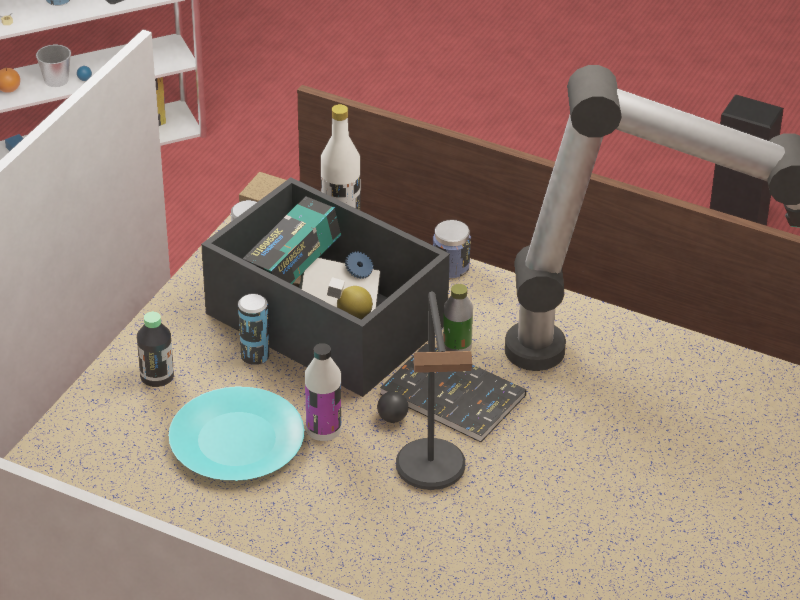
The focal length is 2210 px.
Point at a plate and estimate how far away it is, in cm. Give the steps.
Location: (236, 433)
Opposite edges: (169, 433), (303, 433)
Span in the image = 303 - 169 = 134 px
True span ≈ 23.8 cm
Depth = focal length · true span / span in the image = 2210 · 23.8 / 134 = 392.5 cm
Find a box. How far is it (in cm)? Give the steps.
Location: (296, 240)
Opposite edges: (278, 223), (314, 259)
Span in the image = √((314 - 278)² + (259 - 223)²) = 51 px
True span ≈ 9.5 cm
Depth = focal length · true span / span in the image = 2210 · 9.5 / 51 = 411.7 cm
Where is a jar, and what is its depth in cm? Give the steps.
Location: (454, 245)
Opposite edges: (452, 220), (452, 277)
Span in the image = 277 - 220 = 57 px
True span ≈ 11.0 cm
Depth = focal length · true span / span in the image = 2210 · 11.0 / 57 = 426.5 cm
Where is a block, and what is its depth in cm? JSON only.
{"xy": [335, 288], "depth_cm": 404.0}
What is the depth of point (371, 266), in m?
4.169
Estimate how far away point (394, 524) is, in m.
3.782
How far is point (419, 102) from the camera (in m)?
6.083
